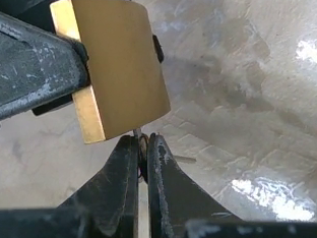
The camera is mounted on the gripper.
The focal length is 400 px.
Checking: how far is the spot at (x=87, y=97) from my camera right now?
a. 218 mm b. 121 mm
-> b.
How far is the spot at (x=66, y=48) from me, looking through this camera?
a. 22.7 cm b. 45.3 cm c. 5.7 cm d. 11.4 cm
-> d.
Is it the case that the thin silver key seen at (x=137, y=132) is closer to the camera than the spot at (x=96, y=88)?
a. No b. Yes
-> a.
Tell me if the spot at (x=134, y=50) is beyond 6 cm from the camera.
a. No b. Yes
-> b.
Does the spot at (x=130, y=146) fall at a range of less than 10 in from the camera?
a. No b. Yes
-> b.
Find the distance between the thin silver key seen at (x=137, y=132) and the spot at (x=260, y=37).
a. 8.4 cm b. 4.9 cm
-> a.
